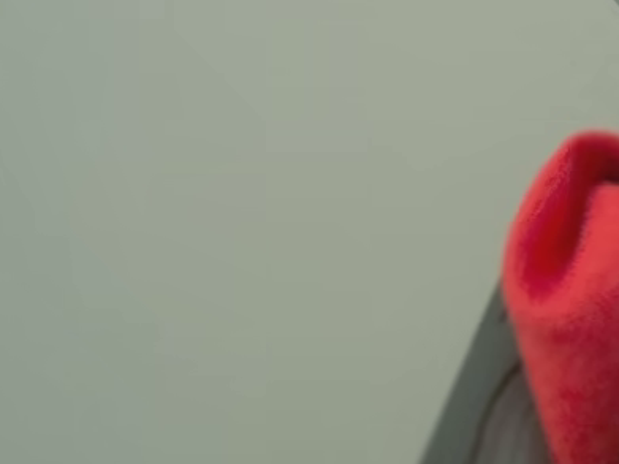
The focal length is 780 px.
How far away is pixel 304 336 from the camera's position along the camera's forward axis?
0.600 m

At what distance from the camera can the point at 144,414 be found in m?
0.569

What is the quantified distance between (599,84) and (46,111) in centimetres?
44.4

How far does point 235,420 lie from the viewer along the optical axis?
585 mm

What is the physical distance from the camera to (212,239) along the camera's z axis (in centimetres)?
58.1

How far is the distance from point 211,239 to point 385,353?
6.14 inches

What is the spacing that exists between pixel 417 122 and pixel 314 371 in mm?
210

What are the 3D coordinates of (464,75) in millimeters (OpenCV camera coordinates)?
(127, -133, 642)

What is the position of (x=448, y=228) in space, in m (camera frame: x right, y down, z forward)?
(0.112, -0.003, 0.634)

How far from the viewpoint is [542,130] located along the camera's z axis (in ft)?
2.157

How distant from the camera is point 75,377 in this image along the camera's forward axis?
0.556 m

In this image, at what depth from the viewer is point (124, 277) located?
56.5 centimetres

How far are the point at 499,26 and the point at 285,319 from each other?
0.304m

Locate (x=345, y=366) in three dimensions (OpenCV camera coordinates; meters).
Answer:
(0.029, 0.102, 0.608)

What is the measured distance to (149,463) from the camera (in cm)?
56.9

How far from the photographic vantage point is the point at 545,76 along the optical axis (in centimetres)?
66.2

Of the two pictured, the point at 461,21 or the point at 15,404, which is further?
the point at 461,21

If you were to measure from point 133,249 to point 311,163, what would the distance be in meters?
0.133

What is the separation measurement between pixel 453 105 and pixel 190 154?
209mm
